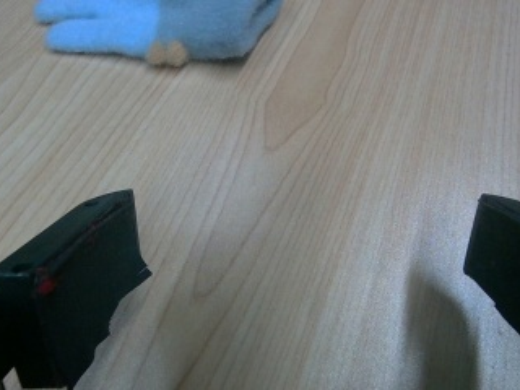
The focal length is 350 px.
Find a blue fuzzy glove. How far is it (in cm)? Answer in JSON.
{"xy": [164, 31], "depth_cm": 15.7}
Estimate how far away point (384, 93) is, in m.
0.15
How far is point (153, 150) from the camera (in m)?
0.14
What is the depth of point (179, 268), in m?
0.11
